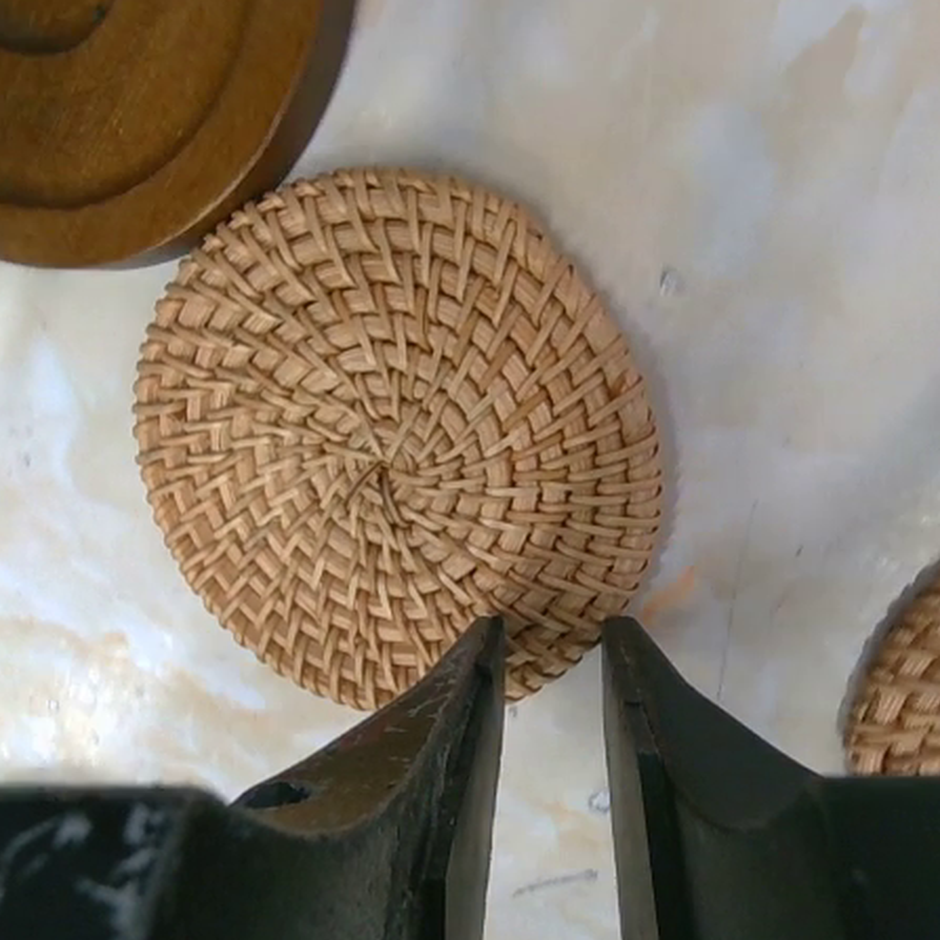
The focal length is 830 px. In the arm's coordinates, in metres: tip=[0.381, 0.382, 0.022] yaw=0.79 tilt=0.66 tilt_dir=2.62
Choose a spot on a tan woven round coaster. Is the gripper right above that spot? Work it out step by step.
Tan woven round coaster: pixel (396, 430)
Where the gripper would land: (555, 617)
Offset right in the image ≈ -0.027 m
Offset up in the image ≈ 0.033 m
Image right, in the arm's axes = (cos(yaw), sin(yaw)) = (cos(0.79), sin(0.79)) = (0.704, 0.710)
Image up, in the arm's axes = (-sin(yaw), cos(yaw)) = (-0.710, 0.704)
Move = offset right * image right + offset up * image up = -0.027 * (0.704, 0.710) + 0.033 * (-0.710, 0.704) = (-0.042, 0.004) m
Target = tip + move = (0.381, 0.382) + (-0.042, 0.004) = (0.339, 0.386) m
Distance to move = sqrt((-0.042)^2 + 0.004^2) = 0.042 m
Lined up (within 0.02 m)? 0.042 >= 0.02, so no
